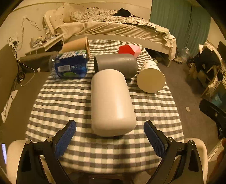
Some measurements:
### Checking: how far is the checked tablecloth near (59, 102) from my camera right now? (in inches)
Around 7.1 inches.

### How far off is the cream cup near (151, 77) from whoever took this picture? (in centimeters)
18.1 centimeters from the camera.

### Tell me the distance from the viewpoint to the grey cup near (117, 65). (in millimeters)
I'd say 182 millimeters.

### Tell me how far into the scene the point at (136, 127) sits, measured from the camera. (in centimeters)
15.9 centimeters, roughly.

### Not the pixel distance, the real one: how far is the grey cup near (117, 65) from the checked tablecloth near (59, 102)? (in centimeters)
Roughly 15.8 centimeters.

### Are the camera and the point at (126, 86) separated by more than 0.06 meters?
yes

